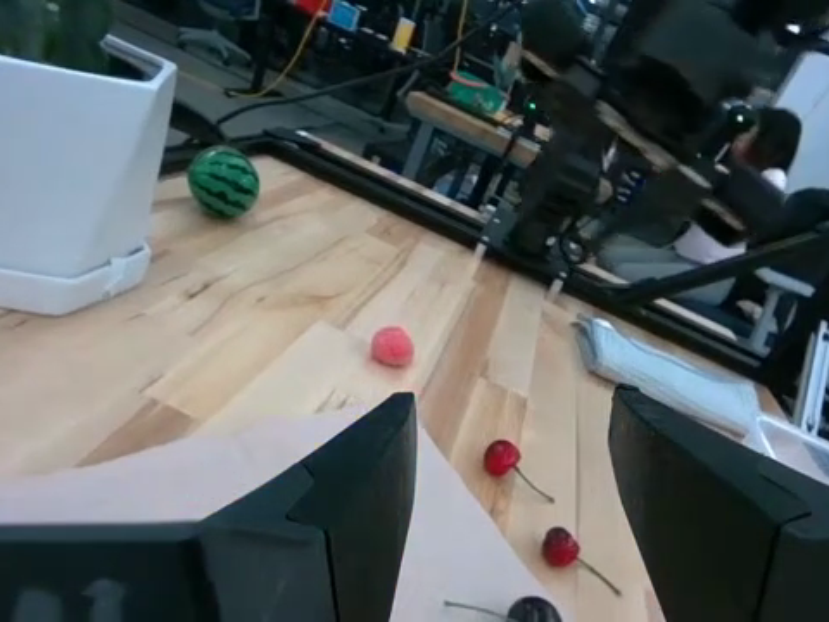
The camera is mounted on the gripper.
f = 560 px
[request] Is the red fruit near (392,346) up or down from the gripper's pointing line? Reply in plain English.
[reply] It's down in the gripper's frame.
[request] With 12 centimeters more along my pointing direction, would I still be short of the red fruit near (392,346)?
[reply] yes
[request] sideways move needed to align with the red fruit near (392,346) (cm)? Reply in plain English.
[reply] Best guess: 6.0 centimeters left.
